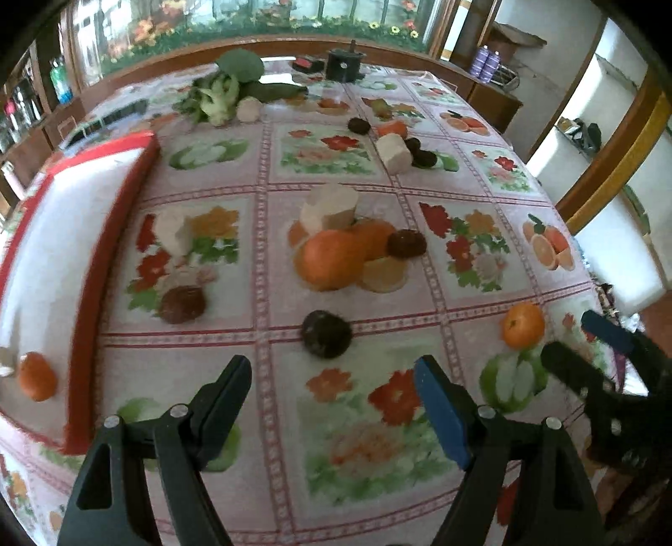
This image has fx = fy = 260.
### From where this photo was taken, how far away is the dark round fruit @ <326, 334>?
0.132 meters.

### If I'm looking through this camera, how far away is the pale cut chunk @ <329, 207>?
0.158 meters.

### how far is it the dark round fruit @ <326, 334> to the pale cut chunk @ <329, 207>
0.080 meters.

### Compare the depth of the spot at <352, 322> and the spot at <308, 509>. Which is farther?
The spot at <352, 322>.

